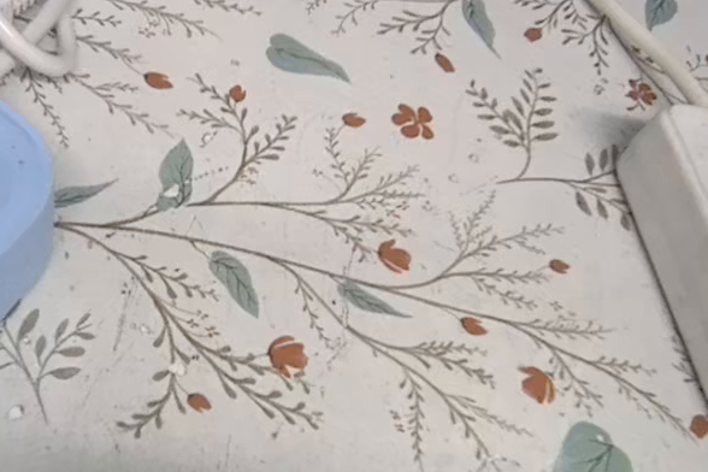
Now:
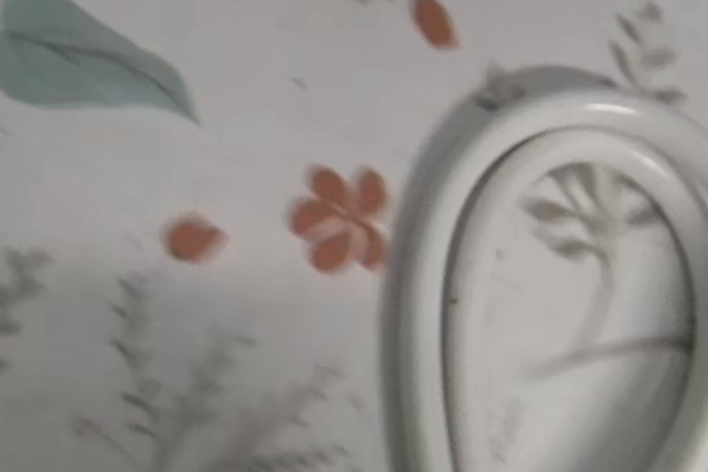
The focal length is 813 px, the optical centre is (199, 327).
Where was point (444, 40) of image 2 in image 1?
[451, 69]
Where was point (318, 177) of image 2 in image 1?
[403, 107]
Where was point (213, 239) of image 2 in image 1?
[363, 121]
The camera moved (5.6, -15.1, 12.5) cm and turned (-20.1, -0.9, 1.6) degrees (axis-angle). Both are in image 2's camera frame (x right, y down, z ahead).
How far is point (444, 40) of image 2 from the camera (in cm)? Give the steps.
Same point in image 1: (451, 69)
Lens distortion: small, but non-square pixels can throw off triangulation
Estimated depth ~ 13.2 cm
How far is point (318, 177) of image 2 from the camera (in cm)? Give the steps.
Same point in image 1: (403, 107)
Lens distortion: small, but non-square pixels can throw off triangulation
Estimated depth ~ 12.4 cm
